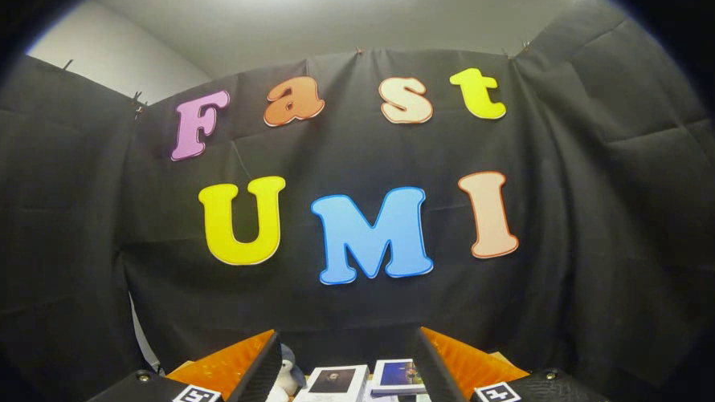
[request] Which one's further back, point (386, 193) or the white booklet near (330, 394)? Answer in a sentence.
[reply] Point (386, 193) is more distant.
[request] I'm trying to tell which is farther from the camera, point (391, 268) or the white plush toy near (276, 396). Answer in a sentence.
[reply] The farther one is point (391, 268).
[request] Give me the range from the camera to point (426, 253). Tell me briefly.
[reply] Depth: 737mm.
[request] For this image, is point (365, 247) less than 1400mm away from the camera?
[reply] Yep.
[request] What's the distance from my viewpoint to point (520, 229)? Tell me briefly.
[reply] About 734mm.
[request] How far off is point (176, 173) from whoever took this picture? Tell me briefly.
[reply] Approximately 894mm.
